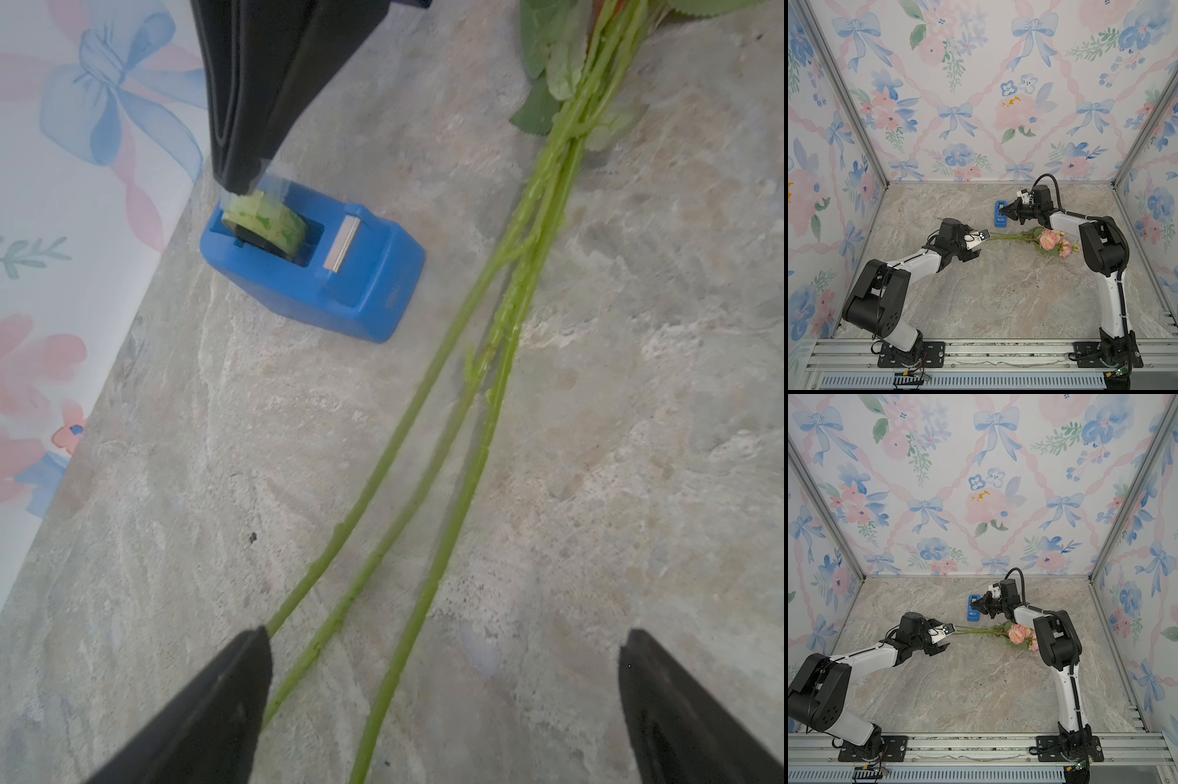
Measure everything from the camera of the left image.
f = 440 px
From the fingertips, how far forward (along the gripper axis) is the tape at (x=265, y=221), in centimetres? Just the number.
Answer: 15.9
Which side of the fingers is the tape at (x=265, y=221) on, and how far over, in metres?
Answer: 0.085 left
